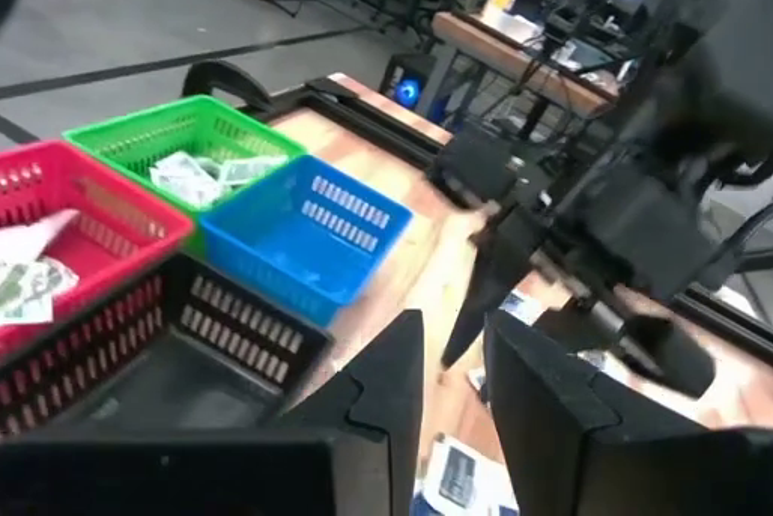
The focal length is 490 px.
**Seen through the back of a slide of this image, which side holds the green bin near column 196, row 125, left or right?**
right

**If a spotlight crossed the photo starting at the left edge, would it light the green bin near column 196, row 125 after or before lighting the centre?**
before

